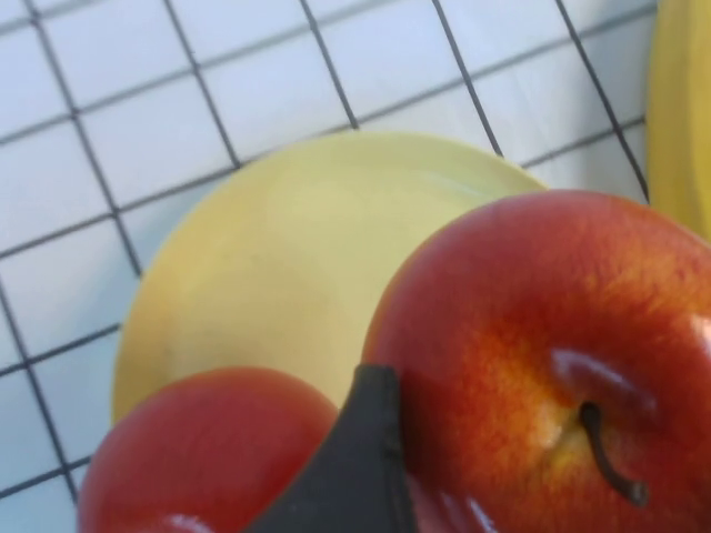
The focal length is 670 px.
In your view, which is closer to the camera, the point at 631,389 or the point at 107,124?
the point at 631,389

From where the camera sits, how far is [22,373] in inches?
10.41

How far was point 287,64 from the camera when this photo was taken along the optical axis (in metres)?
0.287

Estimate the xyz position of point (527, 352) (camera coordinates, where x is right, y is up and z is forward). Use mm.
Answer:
(26, -12, 101)

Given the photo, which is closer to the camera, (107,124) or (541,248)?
(541,248)

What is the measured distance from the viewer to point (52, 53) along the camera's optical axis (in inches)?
11.20

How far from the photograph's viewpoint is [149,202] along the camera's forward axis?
0.277m

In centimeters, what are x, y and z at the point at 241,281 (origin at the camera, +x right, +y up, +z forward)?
(-4.3, -0.2, 26.4)

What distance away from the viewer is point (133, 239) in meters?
0.274

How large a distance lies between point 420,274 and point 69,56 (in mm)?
235

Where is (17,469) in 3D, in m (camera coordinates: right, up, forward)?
(-0.128, -0.074, 0.258)

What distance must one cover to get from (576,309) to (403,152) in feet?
0.588

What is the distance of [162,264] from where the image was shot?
0.864 ft

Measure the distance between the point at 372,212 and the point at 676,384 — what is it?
0.182 m

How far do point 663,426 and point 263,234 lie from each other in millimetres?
191

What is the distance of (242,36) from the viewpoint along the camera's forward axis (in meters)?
0.288

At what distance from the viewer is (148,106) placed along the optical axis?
0.282m

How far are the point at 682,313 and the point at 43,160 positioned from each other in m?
0.257

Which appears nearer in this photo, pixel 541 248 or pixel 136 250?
pixel 541 248

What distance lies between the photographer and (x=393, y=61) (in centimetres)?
28.8

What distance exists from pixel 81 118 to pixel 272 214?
9.2cm
